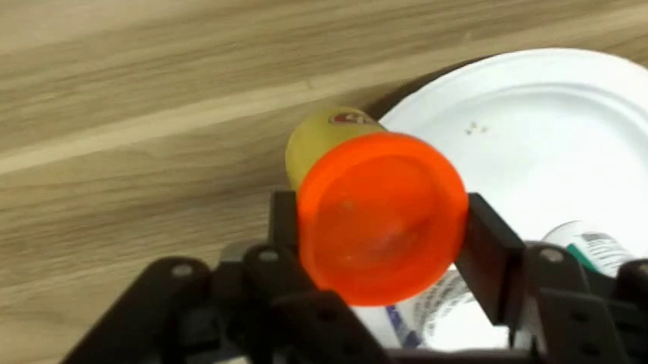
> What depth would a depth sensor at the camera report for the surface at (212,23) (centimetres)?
24.2
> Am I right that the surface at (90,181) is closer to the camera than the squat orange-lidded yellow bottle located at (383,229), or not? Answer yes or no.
No.
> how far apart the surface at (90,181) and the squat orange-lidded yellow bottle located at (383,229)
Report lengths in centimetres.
17.0
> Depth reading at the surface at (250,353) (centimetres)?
12.2
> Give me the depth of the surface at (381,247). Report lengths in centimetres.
16.2
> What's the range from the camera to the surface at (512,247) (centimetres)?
13.6
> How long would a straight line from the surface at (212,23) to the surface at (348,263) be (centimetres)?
13.7
